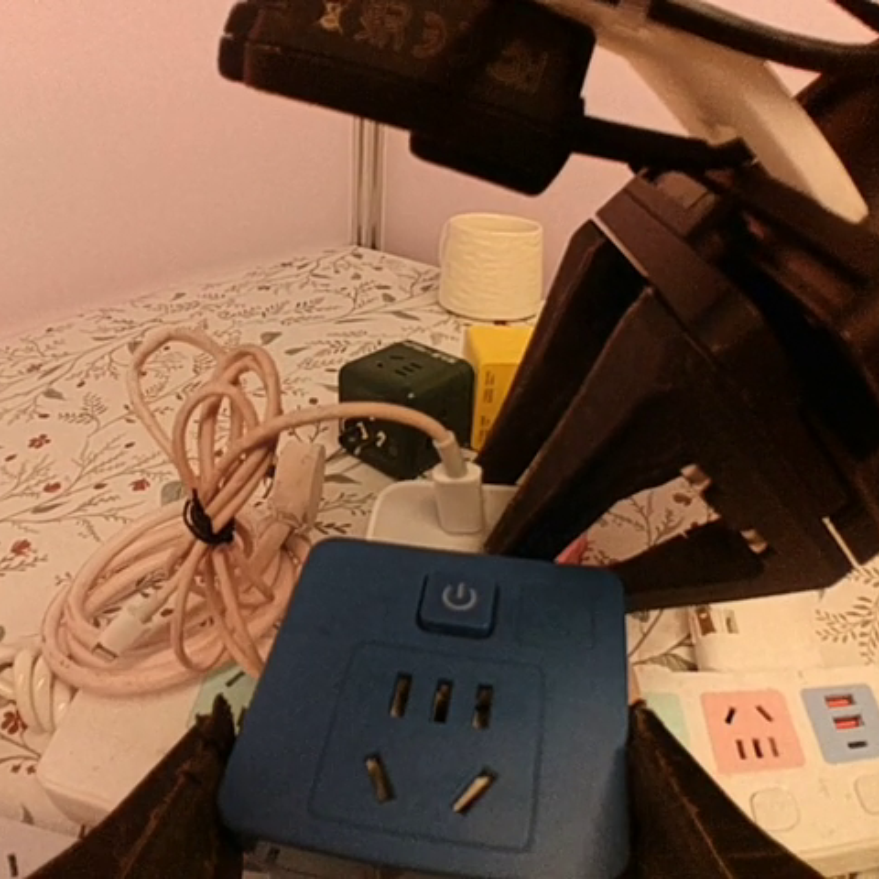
To grab the white power strip at pixel (815, 751), do I steer left or right?
Answer: right
Where is the blue plug relative to my fingertips, in my own frame? Roughly is fine.
Answer: right 2 mm, up 10 mm, back 1 mm
by how far is the white power strip at pixel (815, 751) above or below the gripper axis in the wrist cam image
Roughly is fine.
Answer: down 78 mm
Quick check: fingertips to the white power strip at pixel (815, 751), along the approach axis, how far? Roughly is fine.
Answer: 37 mm
